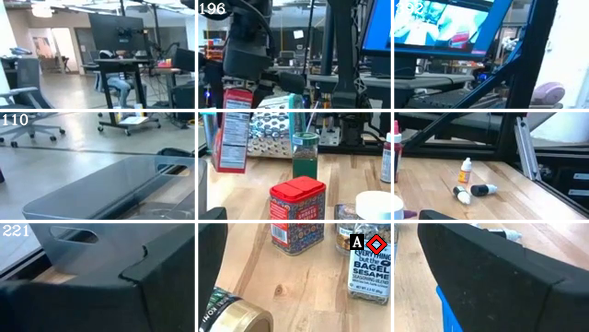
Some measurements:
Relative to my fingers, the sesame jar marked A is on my right.
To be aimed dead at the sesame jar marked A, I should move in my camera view down.
